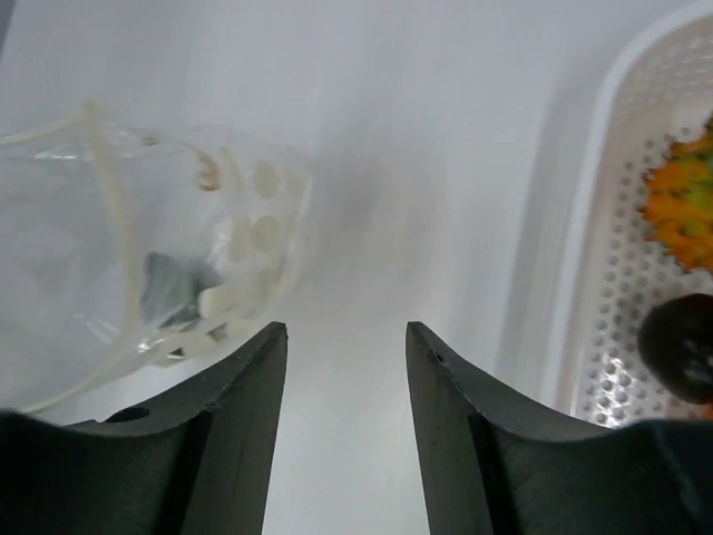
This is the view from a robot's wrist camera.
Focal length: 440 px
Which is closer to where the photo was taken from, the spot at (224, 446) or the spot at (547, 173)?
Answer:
spot at (224, 446)
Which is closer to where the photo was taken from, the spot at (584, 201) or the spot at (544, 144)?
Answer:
spot at (584, 201)
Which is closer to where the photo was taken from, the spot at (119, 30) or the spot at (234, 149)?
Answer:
spot at (234, 149)
